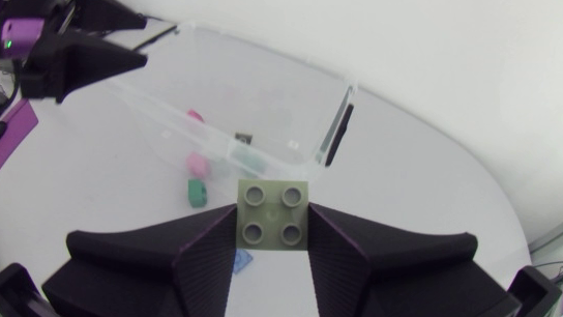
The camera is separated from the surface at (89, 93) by 42.9cm.
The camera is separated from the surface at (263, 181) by 10.1cm.
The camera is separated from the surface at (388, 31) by 43.3cm.
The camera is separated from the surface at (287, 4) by 49.2cm.
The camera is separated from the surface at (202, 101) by 45.0cm.
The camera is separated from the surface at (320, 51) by 55.1cm.
